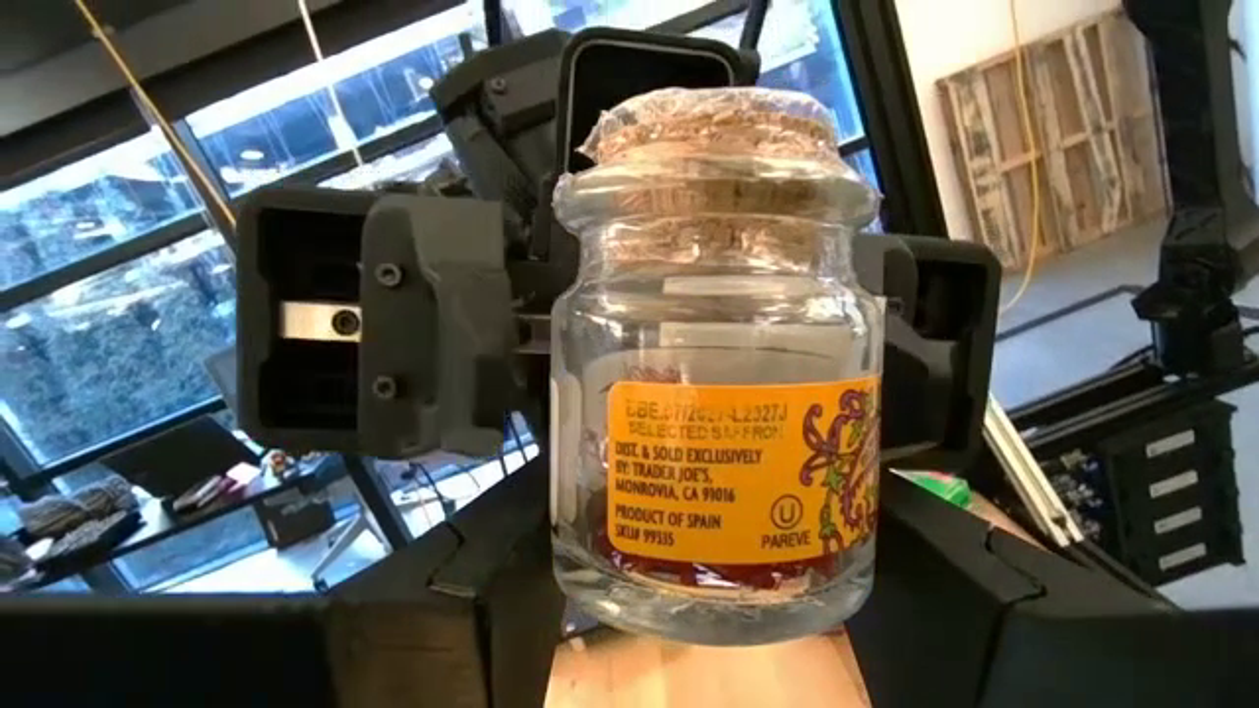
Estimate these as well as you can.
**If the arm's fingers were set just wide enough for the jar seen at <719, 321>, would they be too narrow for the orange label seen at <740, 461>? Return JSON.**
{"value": "no"}

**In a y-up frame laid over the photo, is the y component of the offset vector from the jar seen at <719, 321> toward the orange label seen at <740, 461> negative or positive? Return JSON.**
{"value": "negative"}

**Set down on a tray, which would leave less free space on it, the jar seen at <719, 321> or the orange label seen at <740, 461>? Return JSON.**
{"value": "the jar"}

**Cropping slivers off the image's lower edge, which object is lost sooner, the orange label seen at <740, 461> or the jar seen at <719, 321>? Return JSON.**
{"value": "the orange label"}

